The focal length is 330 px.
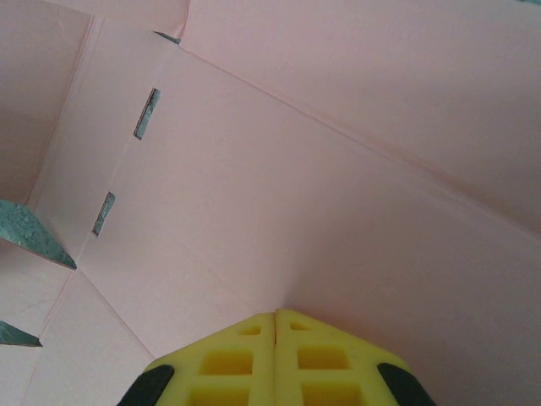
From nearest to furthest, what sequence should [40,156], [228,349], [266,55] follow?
[228,349], [266,55], [40,156]

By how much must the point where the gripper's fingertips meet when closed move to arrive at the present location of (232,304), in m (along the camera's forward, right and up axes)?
(0.012, -0.013, 0.003)

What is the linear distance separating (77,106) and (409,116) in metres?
0.14

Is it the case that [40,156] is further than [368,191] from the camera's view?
Yes

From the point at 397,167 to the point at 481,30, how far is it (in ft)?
0.12

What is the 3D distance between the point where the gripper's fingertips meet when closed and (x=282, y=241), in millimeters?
25

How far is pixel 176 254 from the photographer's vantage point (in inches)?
4.58

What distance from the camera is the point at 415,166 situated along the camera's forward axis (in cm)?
8.2

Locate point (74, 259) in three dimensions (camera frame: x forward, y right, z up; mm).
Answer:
(142, -86, -24)

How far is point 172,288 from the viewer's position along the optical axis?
117mm

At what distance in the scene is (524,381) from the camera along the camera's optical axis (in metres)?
0.07

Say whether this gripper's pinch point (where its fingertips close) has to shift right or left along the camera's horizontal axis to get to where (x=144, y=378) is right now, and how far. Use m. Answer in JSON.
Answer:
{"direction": "left", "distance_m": 0.024}

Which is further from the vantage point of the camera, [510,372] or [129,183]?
[129,183]

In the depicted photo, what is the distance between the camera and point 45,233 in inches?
6.02

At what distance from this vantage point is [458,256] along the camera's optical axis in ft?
0.25

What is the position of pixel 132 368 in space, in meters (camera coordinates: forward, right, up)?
(0.125, -0.053, -0.063)

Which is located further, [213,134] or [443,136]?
[213,134]

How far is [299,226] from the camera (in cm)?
9.5

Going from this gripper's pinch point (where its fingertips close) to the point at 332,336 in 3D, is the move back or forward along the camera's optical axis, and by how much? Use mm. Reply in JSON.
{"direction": "back", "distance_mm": 19}

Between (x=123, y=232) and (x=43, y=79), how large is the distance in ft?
0.25

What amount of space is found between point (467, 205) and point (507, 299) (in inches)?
0.87

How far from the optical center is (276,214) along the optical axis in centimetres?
9.9

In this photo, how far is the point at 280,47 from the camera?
0.328 ft

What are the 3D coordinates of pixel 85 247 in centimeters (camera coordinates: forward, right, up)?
(13.9, -7.9, -1.9)

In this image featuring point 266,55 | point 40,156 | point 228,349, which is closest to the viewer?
point 228,349

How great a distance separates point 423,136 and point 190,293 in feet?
0.28

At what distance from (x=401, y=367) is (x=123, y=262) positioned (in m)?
0.11
